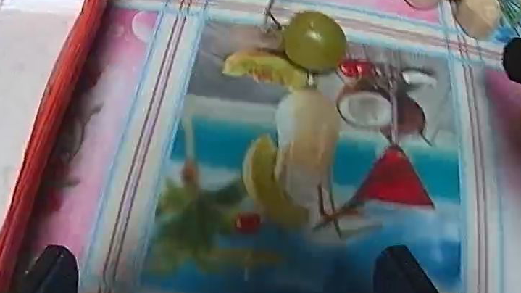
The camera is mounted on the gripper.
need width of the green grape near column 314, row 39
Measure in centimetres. 2.8 centimetres
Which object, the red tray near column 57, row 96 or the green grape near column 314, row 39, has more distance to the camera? It's the green grape.
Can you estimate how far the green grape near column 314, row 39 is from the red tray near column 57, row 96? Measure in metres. It comes to 0.104 metres.
